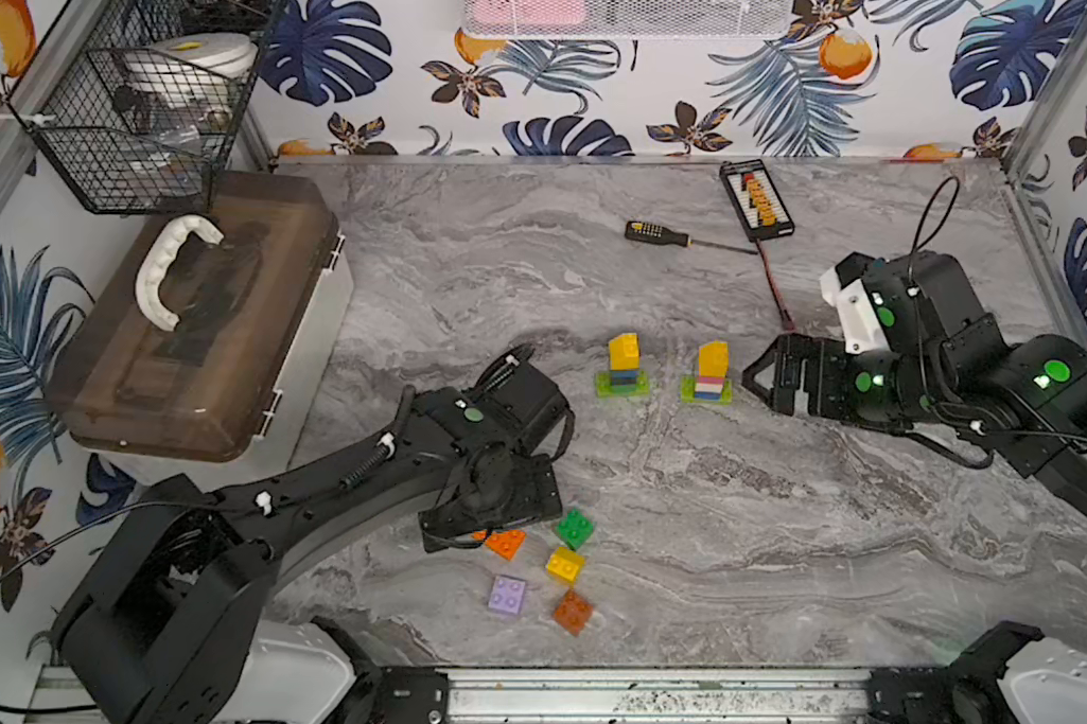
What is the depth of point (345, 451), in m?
0.547
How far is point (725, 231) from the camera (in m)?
1.155
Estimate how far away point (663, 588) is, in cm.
84.0
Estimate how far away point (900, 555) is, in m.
0.862
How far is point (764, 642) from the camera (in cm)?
80.6
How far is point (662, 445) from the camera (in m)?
0.942
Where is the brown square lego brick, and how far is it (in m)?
(574, 613), 0.814 m
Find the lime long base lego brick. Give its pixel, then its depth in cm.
(606, 383), 96.6 cm
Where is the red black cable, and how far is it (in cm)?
(766, 259), 111.3 cm
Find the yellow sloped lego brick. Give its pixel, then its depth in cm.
(566, 563), 82.7 cm
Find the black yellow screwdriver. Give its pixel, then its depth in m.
(635, 229), 1.117 m
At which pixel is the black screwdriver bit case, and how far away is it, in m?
(763, 212), 1.148 m
